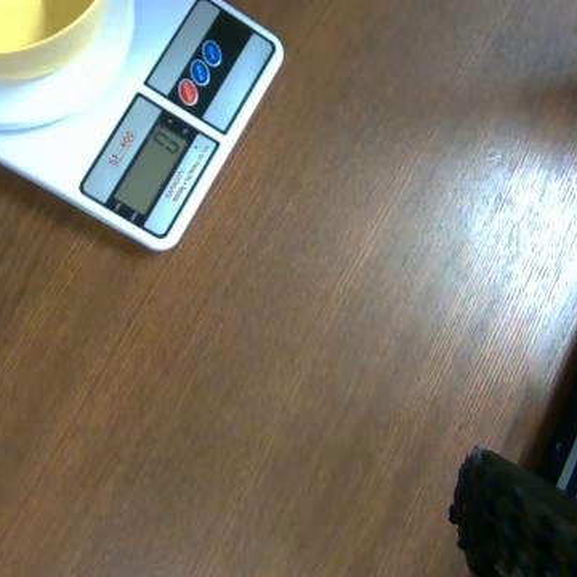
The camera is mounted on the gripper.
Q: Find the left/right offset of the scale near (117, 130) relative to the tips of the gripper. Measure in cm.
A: 6.0 centimetres to the left
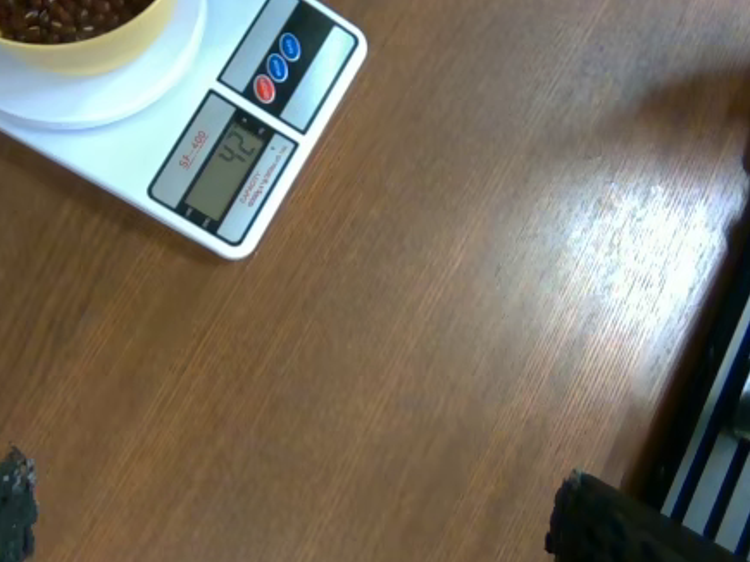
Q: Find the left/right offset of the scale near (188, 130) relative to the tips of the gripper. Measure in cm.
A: 6.0 centimetres to the left
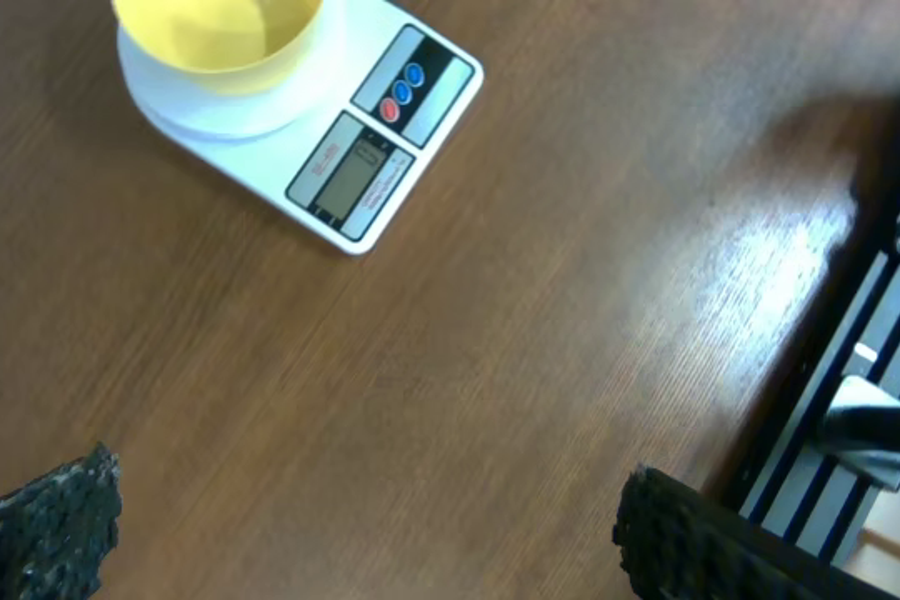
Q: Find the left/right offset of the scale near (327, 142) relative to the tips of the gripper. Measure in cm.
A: 3.1 centimetres to the left
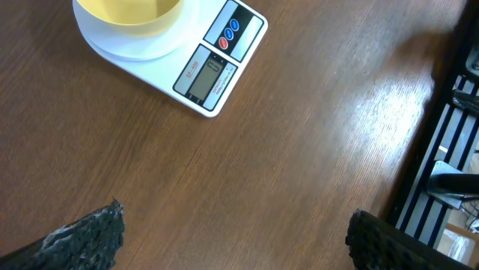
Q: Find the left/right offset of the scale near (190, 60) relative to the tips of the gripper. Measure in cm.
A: 6.0 centimetres to the left
